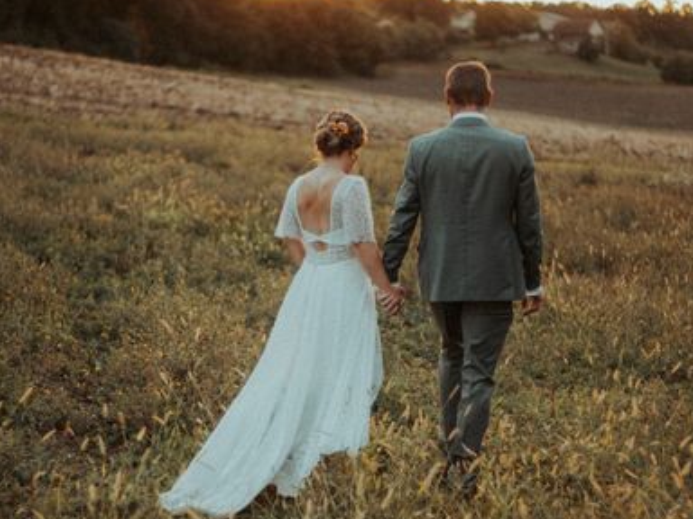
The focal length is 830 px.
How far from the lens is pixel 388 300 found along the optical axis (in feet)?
18.1

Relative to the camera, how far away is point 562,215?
559 inches

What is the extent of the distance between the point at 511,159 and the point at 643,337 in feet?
13.1

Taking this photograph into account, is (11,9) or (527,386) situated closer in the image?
(527,386)

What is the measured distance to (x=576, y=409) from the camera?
6415mm

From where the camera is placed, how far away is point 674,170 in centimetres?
2279

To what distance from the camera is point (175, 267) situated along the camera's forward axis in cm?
1044

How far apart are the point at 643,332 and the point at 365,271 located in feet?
13.4

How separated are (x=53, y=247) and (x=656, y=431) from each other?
25.1 ft

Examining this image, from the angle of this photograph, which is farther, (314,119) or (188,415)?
(314,119)

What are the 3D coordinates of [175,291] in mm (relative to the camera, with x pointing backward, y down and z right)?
(-9625, 369, -1975)

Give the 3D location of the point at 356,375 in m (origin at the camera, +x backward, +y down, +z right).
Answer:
(-5.56, 0.78, 0.07)

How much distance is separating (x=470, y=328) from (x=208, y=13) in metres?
77.6

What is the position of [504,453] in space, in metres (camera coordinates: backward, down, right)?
(-5.28, 1.24, 1.00)

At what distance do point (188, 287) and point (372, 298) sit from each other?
4560 mm

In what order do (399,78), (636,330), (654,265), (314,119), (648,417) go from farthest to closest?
(399,78), (314,119), (654,265), (636,330), (648,417)

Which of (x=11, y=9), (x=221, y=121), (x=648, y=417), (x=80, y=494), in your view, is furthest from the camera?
(x=11, y=9)

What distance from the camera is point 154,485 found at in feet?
17.2

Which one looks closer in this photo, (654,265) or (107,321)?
(107,321)

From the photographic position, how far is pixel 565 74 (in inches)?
3101

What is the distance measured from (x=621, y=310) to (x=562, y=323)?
0.67m

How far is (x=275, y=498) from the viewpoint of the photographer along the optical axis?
17.2ft

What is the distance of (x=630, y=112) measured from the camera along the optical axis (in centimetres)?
5655
